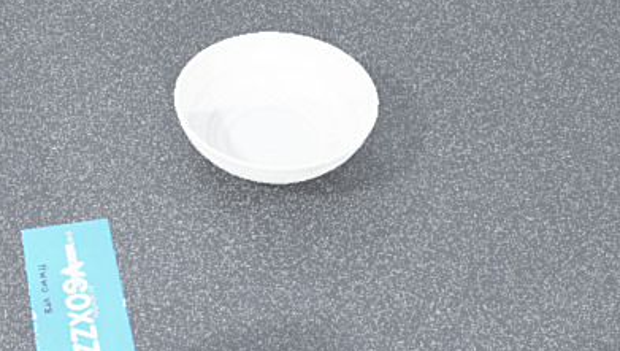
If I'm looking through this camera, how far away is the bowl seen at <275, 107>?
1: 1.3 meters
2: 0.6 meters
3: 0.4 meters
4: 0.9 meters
1

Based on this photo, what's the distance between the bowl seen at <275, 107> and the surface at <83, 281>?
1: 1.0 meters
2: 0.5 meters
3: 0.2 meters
2

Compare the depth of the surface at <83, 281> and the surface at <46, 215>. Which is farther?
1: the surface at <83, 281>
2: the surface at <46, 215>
2

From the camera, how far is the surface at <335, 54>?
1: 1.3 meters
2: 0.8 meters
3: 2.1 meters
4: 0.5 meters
1

